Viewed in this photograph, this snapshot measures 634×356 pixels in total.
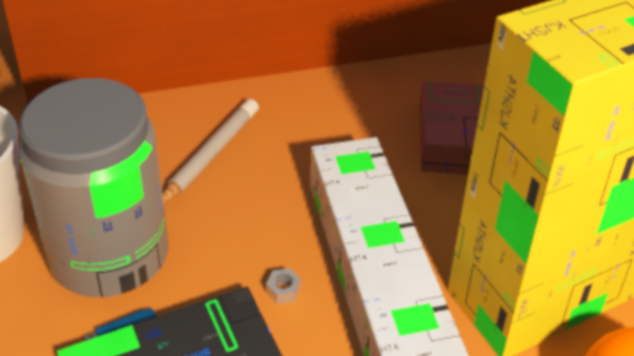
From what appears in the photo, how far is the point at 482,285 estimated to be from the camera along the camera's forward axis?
547mm

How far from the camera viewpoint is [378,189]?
1.970ft

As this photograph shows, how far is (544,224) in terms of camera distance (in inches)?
18.65

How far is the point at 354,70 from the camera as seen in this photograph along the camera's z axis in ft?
2.482

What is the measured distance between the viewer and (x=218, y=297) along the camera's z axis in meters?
0.569

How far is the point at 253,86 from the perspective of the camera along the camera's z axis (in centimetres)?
73.9
